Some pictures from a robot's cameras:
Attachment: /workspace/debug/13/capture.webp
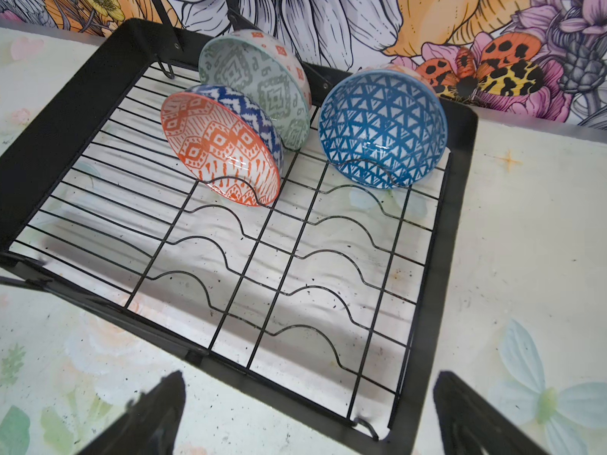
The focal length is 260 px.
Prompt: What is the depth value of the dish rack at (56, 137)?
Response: approx. 28.1cm

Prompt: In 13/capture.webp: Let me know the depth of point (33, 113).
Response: approx. 36.6cm

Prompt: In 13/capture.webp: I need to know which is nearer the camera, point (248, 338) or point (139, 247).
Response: point (248, 338)

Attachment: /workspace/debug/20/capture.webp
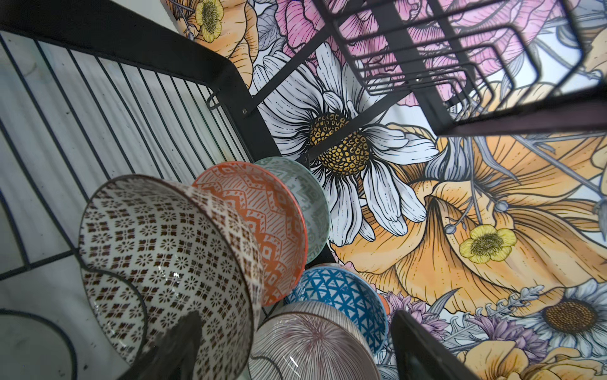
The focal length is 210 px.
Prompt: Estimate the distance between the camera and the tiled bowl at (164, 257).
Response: approx. 16.2cm

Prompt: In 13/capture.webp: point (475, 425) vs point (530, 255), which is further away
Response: point (530, 255)

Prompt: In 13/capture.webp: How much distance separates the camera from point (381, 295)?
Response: approx. 22.5cm

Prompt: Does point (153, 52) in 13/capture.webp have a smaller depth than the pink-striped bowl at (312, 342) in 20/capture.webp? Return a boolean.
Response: false

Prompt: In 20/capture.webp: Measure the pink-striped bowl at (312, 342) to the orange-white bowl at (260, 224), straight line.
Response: approx. 12.9cm

